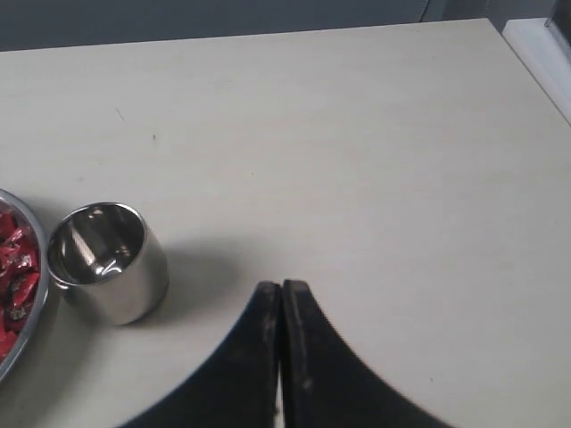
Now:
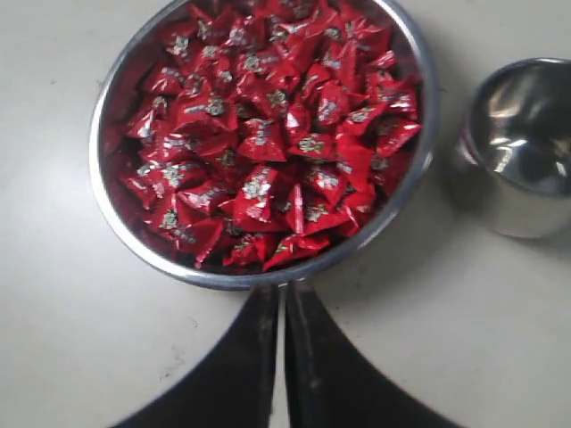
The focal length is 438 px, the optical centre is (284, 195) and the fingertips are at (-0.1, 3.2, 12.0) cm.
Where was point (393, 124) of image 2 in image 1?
[23, 279]
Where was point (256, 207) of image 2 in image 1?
out of view
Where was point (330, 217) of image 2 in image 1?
out of view
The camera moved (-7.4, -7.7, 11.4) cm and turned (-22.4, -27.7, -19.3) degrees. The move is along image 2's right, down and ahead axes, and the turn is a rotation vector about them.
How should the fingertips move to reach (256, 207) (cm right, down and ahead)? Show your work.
Same point in image 1: out of view, so can't triangulate
Depth by eye: about 26.5 cm
Right of the camera = (x - centre x) * depth / focal length = (256 - 284) * 26.5 / 438 = -1.7 cm
Down from the camera = (y - centre y) * depth / focal length = (207 - 195) * 26.5 / 438 = 0.7 cm
From the fingertips = (right, down, depth) - fingertips = (-1.7, 0.7, 26.5) - (-0.1, 3.2, 12.0) = (-1.6, -2.5, 14.5) cm
Between the fingers? no
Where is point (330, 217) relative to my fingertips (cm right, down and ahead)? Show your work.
Same point in image 1: out of view, so can't triangulate
Depth by eye: about 26.0 cm
Right of the camera = (x - centre x) * depth / focal length = (330 - 284) * 26.0 / 438 = 2.7 cm
Down from the camera = (y - centre y) * depth / focal length = (217 - 195) * 26.0 / 438 = 1.3 cm
From the fingertips = (right, down, depth) - fingertips = (2.7, 1.3, 26.0) - (-0.1, 3.2, 12.0) = (2.8, -1.9, 14.0) cm
Between the fingers? no
